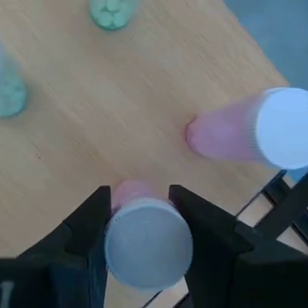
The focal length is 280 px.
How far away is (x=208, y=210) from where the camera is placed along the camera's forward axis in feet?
0.285

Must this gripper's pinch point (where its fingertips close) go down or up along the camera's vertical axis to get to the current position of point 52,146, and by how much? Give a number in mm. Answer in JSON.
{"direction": "up", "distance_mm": 21}

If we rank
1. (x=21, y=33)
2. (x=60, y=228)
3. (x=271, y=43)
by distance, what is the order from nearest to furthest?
(x=60, y=228) < (x=21, y=33) < (x=271, y=43)

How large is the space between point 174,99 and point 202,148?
0.030m

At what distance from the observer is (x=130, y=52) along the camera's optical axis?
0.463 ft

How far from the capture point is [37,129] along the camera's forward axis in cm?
13.0

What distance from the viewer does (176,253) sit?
7.8cm

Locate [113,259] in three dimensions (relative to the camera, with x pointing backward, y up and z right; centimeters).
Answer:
(-7.4, -2.8, -1.1)

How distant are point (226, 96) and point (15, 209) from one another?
12.4 cm

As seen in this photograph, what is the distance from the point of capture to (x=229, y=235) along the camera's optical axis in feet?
0.233

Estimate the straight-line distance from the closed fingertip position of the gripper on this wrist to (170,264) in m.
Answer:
0.036

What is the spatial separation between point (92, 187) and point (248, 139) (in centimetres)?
7.8

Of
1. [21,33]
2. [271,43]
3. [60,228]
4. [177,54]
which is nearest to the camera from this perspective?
[60,228]

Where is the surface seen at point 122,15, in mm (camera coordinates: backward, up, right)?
(-132, 67, -15)

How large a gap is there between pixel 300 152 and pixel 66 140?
9.7cm

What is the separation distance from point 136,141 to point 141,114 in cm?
1.4

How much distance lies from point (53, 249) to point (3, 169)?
3.42 inches

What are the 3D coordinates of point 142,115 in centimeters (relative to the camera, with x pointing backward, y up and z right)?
(-14.4, 2.0, -0.6)

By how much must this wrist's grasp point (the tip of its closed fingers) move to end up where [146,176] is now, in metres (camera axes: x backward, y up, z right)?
(-0.036, 0.006, 0.002)

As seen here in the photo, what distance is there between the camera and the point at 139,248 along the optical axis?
2.97 inches

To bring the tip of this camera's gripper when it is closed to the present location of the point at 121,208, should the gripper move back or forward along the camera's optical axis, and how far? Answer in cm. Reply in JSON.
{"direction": "back", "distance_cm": 3.0}

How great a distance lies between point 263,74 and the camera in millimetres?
160

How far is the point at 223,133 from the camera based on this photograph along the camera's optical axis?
0.366ft

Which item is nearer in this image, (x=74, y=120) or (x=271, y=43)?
(x=74, y=120)

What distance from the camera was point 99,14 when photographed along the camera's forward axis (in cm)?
13.1

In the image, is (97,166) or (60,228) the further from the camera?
(97,166)
